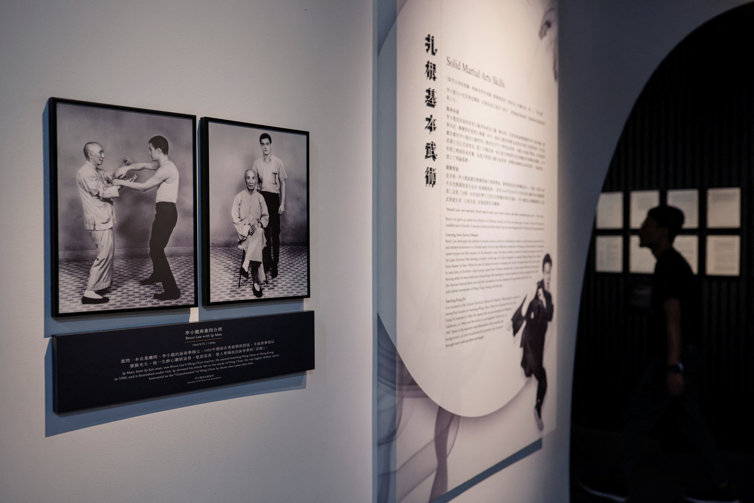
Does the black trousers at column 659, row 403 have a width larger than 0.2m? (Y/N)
Y
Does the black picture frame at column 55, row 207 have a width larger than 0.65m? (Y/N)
N
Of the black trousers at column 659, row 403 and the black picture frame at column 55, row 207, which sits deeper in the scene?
the black trousers
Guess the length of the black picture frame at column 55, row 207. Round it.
0.5m
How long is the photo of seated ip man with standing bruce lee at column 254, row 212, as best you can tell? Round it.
0.5m
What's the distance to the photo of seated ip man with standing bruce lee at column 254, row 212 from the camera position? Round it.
1.8m
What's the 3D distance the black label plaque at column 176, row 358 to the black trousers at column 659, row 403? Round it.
3.1m
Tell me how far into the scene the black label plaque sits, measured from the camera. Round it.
1.6m
